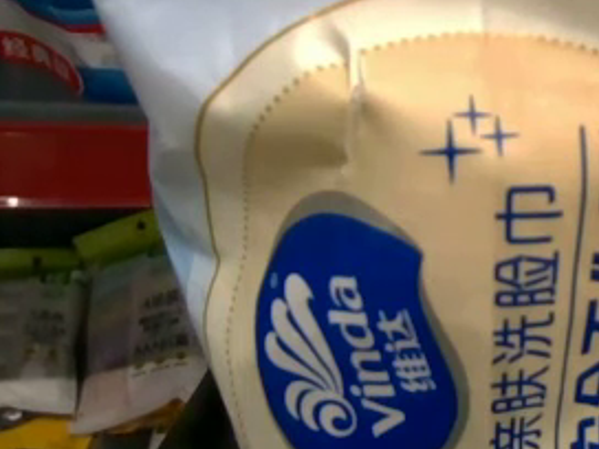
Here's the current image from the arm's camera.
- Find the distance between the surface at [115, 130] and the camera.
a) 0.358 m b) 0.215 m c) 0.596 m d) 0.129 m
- a)
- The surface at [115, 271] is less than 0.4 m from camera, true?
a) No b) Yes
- a)
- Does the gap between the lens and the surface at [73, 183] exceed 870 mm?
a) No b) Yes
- a)
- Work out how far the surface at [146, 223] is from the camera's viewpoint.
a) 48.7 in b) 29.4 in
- b)
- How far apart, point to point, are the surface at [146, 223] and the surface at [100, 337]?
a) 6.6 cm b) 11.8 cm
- b)
